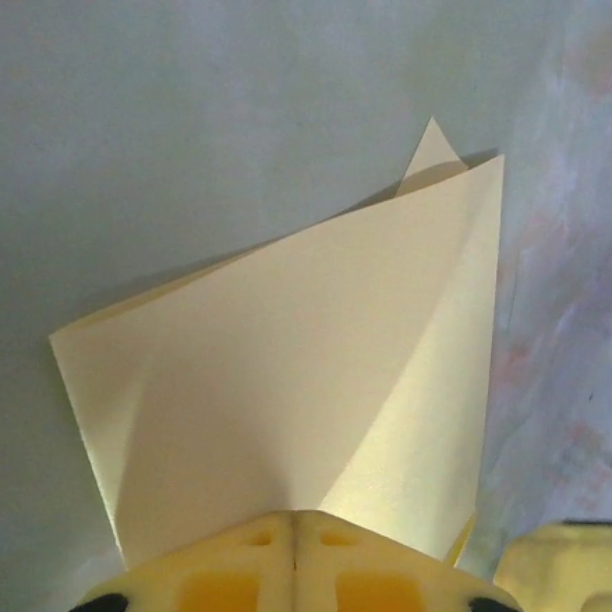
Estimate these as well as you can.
The forward offset of the paper at (308, 372) from the gripper's fingertips along the tool axis is 0.6 centimetres.
The lateral shift required before the jaws line up with the paper at (308, 372) is 0.2 centimetres right.
